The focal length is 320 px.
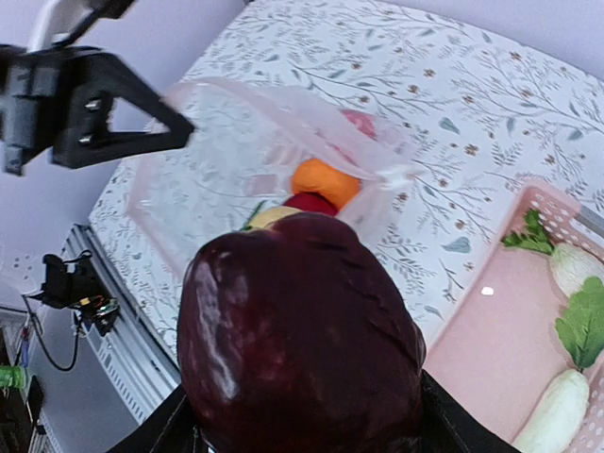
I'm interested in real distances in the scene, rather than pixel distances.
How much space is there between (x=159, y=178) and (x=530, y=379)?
0.648 m

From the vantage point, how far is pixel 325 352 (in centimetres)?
6.3

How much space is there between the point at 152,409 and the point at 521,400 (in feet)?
1.690

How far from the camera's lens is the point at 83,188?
64.2cm

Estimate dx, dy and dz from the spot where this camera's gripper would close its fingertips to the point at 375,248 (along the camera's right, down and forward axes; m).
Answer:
(0.083, -0.024, 0.280)

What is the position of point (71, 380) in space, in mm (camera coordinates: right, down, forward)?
(-507, 341, 518)

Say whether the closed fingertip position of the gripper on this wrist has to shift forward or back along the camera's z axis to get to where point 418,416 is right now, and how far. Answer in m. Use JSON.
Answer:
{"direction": "back", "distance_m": 0.026}

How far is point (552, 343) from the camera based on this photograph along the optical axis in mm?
257

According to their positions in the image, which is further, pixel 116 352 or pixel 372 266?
pixel 116 352

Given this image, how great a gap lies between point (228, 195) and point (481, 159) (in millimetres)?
361

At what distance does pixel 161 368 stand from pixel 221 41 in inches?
26.70

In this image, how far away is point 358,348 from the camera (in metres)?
0.066

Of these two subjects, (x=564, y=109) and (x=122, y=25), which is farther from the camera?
(x=122, y=25)

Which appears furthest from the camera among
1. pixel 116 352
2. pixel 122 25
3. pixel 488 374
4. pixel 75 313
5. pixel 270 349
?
pixel 75 313

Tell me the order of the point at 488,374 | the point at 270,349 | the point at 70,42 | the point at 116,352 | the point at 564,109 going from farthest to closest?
the point at 116,352
the point at 564,109
the point at 488,374
the point at 70,42
the point at 270,349

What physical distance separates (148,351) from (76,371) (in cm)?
25.7

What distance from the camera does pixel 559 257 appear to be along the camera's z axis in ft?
0.843

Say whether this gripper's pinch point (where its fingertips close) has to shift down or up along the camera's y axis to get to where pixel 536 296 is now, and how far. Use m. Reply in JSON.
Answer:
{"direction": "down", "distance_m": 0.026}

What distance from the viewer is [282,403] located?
60 mm

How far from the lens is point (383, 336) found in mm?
69

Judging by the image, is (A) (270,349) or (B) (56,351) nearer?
(A) (270,349)

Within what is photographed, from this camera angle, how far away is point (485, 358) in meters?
0.285

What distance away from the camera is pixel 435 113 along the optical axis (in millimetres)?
392

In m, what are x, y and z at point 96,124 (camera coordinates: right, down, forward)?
(-0.119, -0.058, 0.153)

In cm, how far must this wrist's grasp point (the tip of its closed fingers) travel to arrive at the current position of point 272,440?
3.5

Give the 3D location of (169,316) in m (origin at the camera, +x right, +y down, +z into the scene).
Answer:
(-0.209, 0.143, 0.458)

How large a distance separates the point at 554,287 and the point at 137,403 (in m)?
0.623
